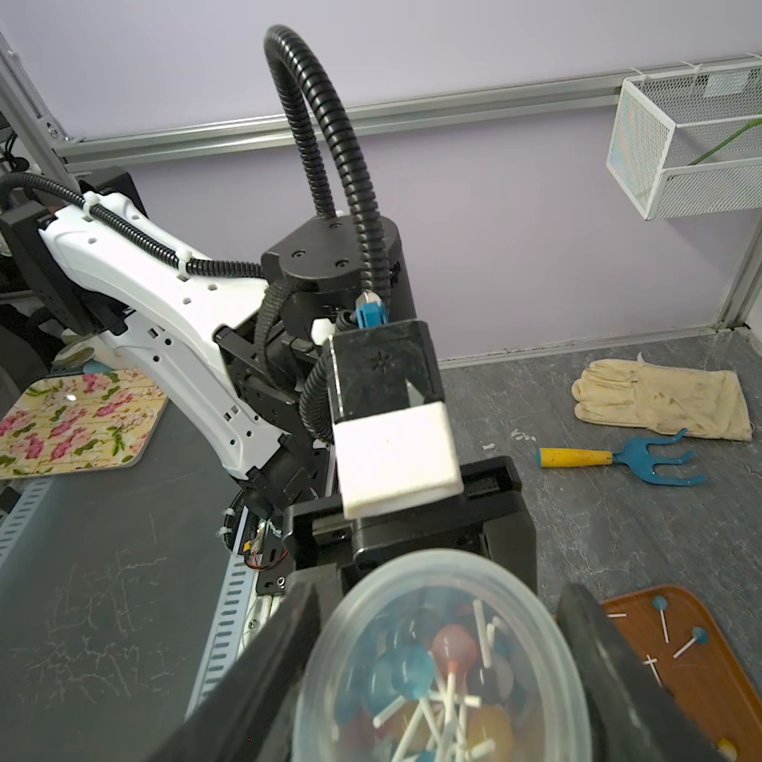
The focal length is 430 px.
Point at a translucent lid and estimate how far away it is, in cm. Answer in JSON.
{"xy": [423, 623], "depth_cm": 8.4}
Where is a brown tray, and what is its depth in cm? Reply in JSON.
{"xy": [706, 681], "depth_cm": 43.1}
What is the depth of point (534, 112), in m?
0.541
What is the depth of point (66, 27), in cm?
47.9
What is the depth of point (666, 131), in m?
0.450
